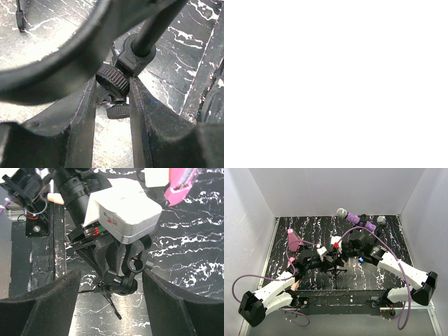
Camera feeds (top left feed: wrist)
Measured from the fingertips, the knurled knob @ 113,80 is 0.6 cm away.
